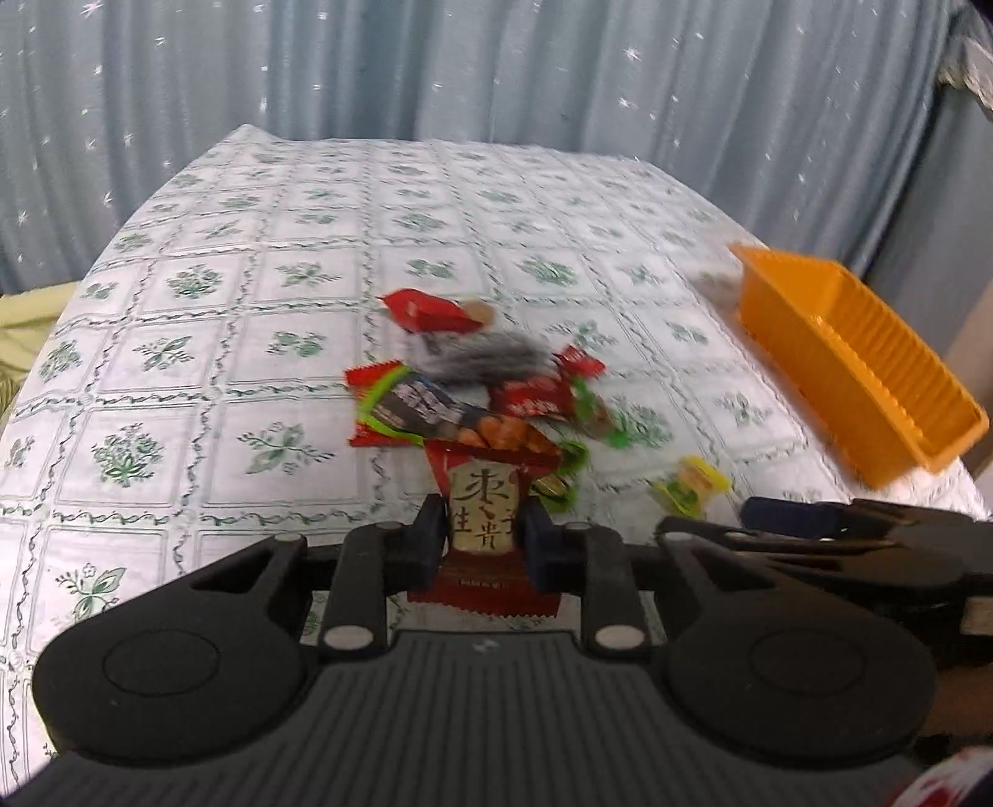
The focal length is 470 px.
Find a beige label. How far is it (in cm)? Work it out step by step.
Position in the image: (484, 488)
Edge pixels: (449, 507), (516, 507)
Apparent size = 516 - 449 = 67 px
True size: about 2.0 cm
Distance from the camera = focal length * true size / apparent size = 470 * 2.0 / 67 = 14.0 cm
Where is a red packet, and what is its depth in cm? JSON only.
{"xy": [481, 575], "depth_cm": 13.4}
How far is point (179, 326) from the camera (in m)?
0.285
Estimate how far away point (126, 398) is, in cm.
23.1
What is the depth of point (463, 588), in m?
0.136
